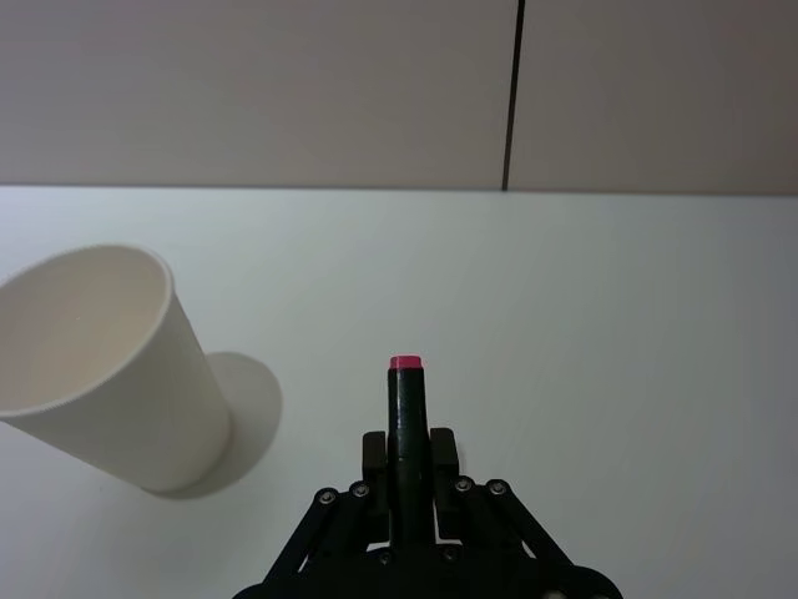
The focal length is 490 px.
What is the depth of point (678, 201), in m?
0.376
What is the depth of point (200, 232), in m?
0.404
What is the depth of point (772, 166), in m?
0.351
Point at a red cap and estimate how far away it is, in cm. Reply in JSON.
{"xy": [400, 361], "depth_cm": 17.0}
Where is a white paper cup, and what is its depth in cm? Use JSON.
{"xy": [106, 377], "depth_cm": 18.2}
